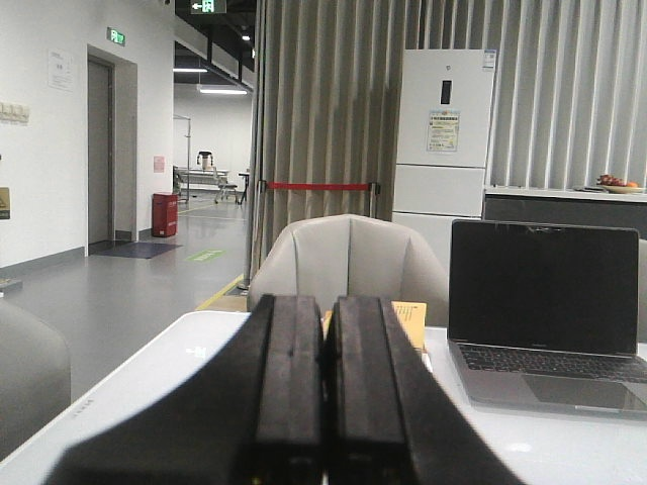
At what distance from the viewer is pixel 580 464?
0.508m

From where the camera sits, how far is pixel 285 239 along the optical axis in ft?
3.950

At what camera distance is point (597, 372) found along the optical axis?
28.56 inches

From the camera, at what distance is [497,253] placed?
82.8 cm

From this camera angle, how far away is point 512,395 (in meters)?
0.639

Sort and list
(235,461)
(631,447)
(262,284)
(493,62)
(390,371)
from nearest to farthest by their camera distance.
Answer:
(235,461) → (390,371) → (631,447) → (262,284) → (493,62)

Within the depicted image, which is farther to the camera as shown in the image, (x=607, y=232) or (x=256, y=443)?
(x=607, y=232)

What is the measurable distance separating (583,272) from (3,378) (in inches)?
34.34

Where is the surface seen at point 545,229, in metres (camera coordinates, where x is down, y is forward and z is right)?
(0.016, 0.824, 0.365)

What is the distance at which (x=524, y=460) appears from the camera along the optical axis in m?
0.512

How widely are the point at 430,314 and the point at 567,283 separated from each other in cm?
35.3

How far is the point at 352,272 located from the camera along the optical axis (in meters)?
1.233

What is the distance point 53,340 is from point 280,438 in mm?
817

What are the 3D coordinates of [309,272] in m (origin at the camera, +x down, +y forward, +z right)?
(0.127, 1.198, -0.035)

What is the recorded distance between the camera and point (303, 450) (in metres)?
0.070

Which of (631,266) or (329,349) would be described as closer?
(329,349)

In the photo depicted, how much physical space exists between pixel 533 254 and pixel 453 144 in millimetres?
2553

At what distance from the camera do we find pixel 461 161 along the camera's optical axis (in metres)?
3.267

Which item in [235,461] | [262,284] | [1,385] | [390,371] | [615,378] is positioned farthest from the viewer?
[262,284]

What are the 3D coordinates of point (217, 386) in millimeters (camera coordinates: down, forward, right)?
(26, 78, -17)

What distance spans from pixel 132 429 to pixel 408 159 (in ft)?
10.917

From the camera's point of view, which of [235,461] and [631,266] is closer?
[235,461]

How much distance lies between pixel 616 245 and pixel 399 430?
875 mm
